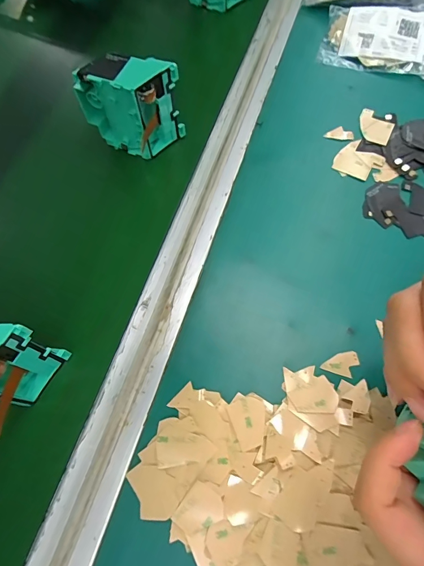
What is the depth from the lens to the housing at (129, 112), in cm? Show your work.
Edge pixels: (72, 76), (178, 76)
Physical span across the line of sight ≈ 9.2 cm
Span in the image = 178 - 72 = 106 px
Focal length ≈ 360 px
Depth = focal length * physical span / span in the image = 360 * 9.2 / 106 = 31.2 cm
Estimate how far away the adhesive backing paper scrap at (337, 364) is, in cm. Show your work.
Edge pixels: (320, 365), (359, 365)
Physical span across the line of sight ≈ 2.7 cm
Span in the image = 359 - 320 = 39 px
Depth = focal length * physical span / span in the image = 360 * 2.7 / 39 = 24.9 cm
